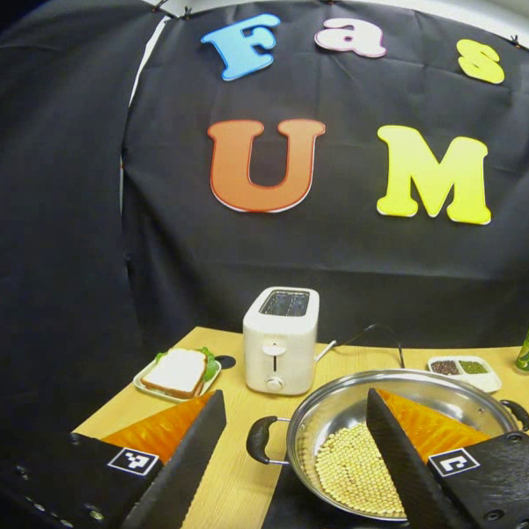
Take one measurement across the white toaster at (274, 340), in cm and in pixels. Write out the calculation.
Physical size ~ 10.7 cm
Opposite edges: (243, 338), (315, 343)
Size in the image = sqrt((315 - 243)**2 + (343 - 338)**2) = 72 px
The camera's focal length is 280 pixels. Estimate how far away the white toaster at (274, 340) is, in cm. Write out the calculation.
Distance = focal length * physical size / size in the image = 280 * 10.7 / 72 = 41.6 cm
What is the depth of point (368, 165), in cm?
64.3
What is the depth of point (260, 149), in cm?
64.3
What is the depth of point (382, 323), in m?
0.694
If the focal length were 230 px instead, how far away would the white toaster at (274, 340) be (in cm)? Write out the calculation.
Distance = focal length * physical size / size in the image = 230 * 10.7 / 72 = 34.2 cm
